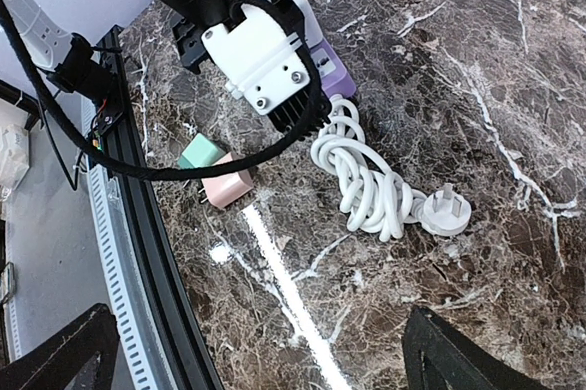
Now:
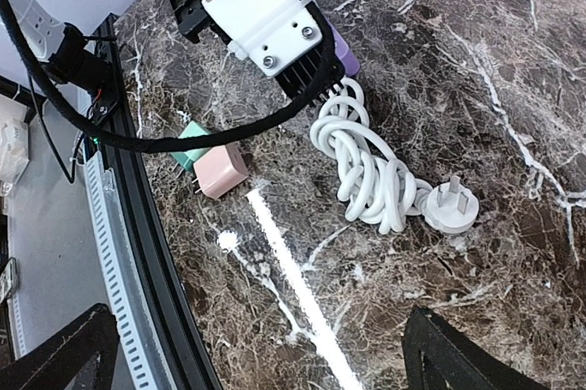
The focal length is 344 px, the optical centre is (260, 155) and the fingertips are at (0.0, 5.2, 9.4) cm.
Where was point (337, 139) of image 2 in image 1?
[336, 155]
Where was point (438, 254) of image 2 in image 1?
[433, 261]
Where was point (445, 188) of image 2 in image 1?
[440, 195]
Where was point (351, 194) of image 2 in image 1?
[352, 206]
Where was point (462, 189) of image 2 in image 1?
[455, 195]
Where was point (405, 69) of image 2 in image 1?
[403, 89]
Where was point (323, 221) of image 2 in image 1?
[325, 230]
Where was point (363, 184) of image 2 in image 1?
[363, 197]
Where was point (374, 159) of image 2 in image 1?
[372, 173]
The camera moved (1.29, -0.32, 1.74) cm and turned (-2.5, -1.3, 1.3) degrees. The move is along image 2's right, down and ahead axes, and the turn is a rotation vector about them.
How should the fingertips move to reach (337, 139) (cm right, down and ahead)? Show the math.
Same point in image 1: (336, 155)
Lens distortion: small
With the camera's turn undone = (336, 155) rotated by (2.5, 1.3, -1.3) degrees = (344, 138)
Parallax in x = 344 - 337 = 7 px, too small to triangulate
Depth by eye ~ 25.6 cm
Right of the camera = (x - centre x) * depth / focal length = (337 - 260) * 25.6 / 344 = 5.7 cm
Down from the camera = (y - centre y) * depth / focal length = (139 - 155) * 25.6 / 344 = -1.2 cm
Offset = (right, down, depth) - fingertips = (5.7, -1.2, 25.6) - (0.0, 5.2, 9.4) = (5.7, -6.4, 16.2) cm
Would closing now pinch that exact spot? no
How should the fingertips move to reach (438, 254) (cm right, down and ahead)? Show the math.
Same point in image 1: (433, 261)
Lens distortion: large, but it has little effect on this depth
With the camera's turn undone = (433, 261) rotated by (2.5, 1.3, -1.3) degrees = (443, 242)
Parallax in y = 242 - 254 = -12 px
Pixels from centre = 242 - 155 = 87 px
Depth = (focal length * move down - pixels from centre * move ahead) / parallax = (344 * (-0.32) - 87 * 1.74) / (-12) = (-110.08 - 151.38) / (-12) = -261.46 / (-12) = 21.8 cm
Right of the camera ~ 12.8 cm
Down from the camera ~ 7.1 cm
Offset = (right, down, depth) - fingertips = (12.8, 7.1, 21.8) - (0.0, 5.2, 9.4) = (12.8, 1.9, 12.4) cm
Would closing now pinch that exact spot? no
